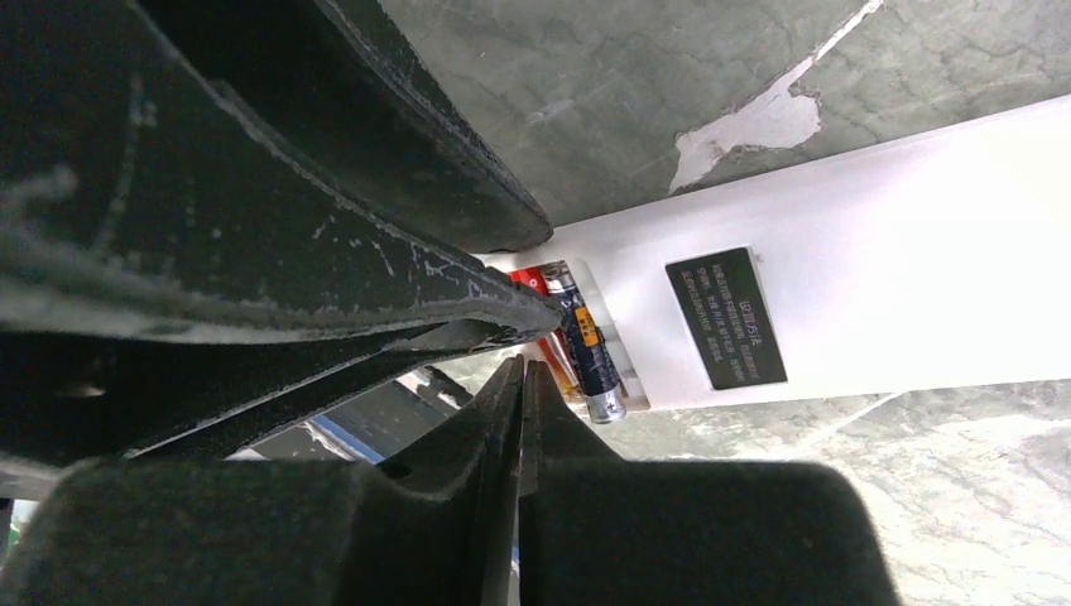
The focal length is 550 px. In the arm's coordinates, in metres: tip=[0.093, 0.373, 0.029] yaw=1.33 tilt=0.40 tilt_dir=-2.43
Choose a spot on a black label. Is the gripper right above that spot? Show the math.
Black label: at (715, 283)
Spot straight below the gripper: (545, 330)
Gap right in the picture ≈ 0.044 m
Gap up in the picture ≈ 0.038 m
Picture right, in the arm's axes = (cos(yaw), sin(yaw)) = (cos(1.33), sin(1.33)) = (0.238, 0.971)
Picture up, in the arm's axes = (-sin(yaw), cos(yaw)) = (-0.971, 0.238)
Move = gap right · picture right + gap up · picture up = 0.044 · (0.238, 0.971) + 0.038 · (-0.971, 0.238) = (-0.026, 0.052) m
Goal = tip + move = (0.093, 0.373) + (-0.026, 0.052) = (0.067, 0.425) m
Length of the move = √((-0.026)² + 0.052²) = 0.058 m
Lined up (within 0.02 m)? 0.058 ≥ 0.02, so no
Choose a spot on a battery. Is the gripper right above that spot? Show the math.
Battery: at (585, 344)
Spot straight below the gripper: (545, 330)
Gap right in the picture ≈ 0.017 m
Gap up in the picture ≈ 0.014 m (measured in the arm's xy plane; from this camera angle, the point appears below the landing spot)
Picture right, in the arm's axes = (cos(yaw), sin(yaw)) = (cos(1.33), sin(1.33)) = (0.238, 0.971)
Picture up, in the arm's axes = (-sin(yaw), cos(yaw)) = (-0.971, 0.238)
Move = gap right · picture right + gap up · picture up = 0.017 · (0.238, 0.971) + 0.014 · (-0.971, 0.238) = (-0.010, 0.020) m
Goal = tip + move = (0.093, 0.373) + (-0.010, 0.020) = (0.083, 0.393) m
Length of the move = √((-0.010)² + 0.020²) = 0.022 m
Lined up (within 0.02 m)? 0.022 ≥ 0.02, so no
